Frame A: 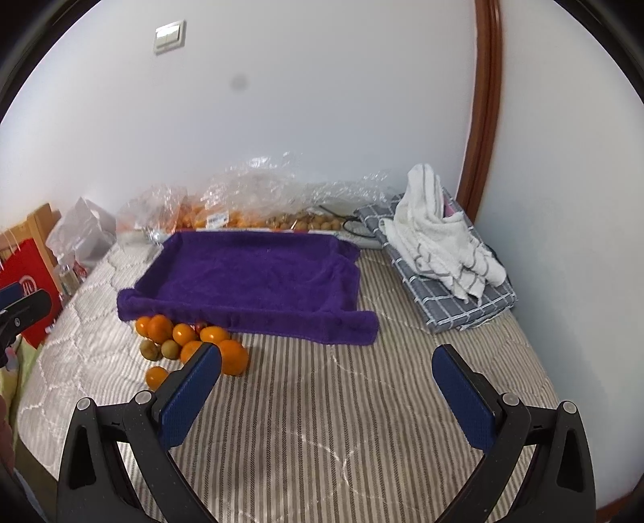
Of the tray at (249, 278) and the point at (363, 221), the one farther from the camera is the point at (363, 221).
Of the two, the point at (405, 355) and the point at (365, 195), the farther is the point at (365, 195).
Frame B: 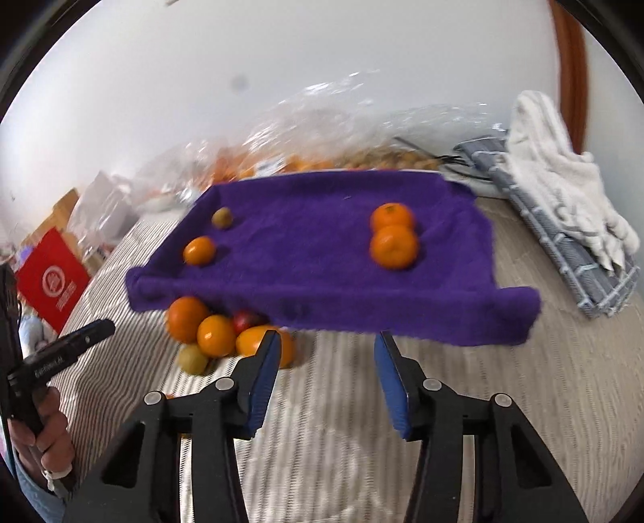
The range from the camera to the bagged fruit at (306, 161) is 365 mm.
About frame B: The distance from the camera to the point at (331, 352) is 175 mm.
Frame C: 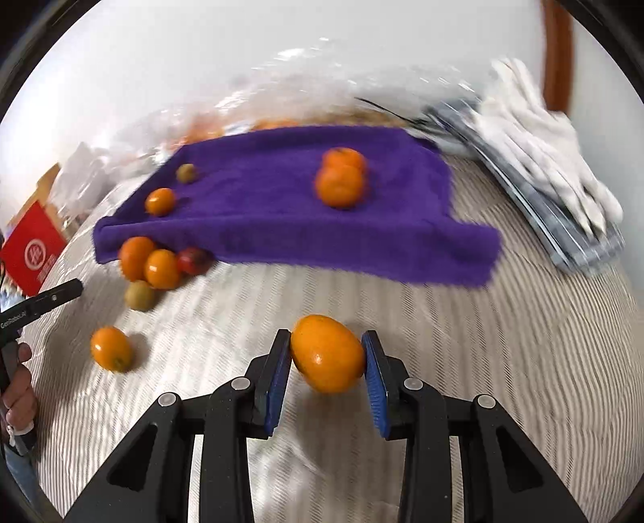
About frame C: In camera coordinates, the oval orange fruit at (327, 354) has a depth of 99 mm.
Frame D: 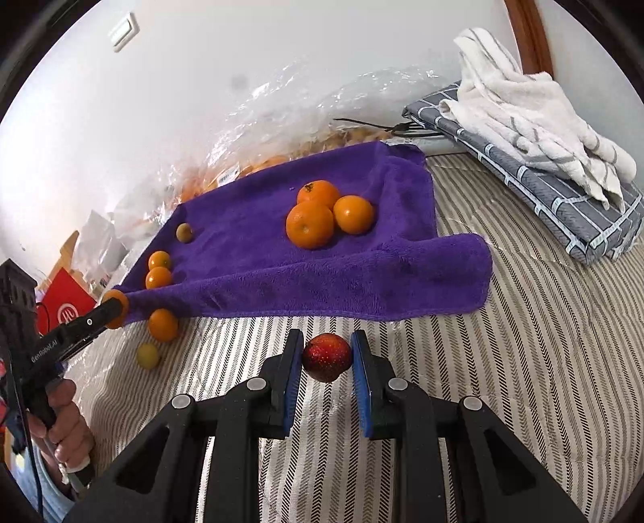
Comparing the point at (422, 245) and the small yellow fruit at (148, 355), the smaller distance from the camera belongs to the point at (422, 245).
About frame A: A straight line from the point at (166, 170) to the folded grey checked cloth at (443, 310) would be 703 mm long.
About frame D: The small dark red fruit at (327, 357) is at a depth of 106 mm.
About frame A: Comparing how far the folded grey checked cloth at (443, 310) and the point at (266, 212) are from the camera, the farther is the point at (266, 212).
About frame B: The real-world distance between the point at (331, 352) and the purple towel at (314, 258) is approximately 100 mm.
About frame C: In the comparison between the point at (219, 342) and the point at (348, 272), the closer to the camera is the point at (219, 342).
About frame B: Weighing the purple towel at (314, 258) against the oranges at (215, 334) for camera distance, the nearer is the oranges.
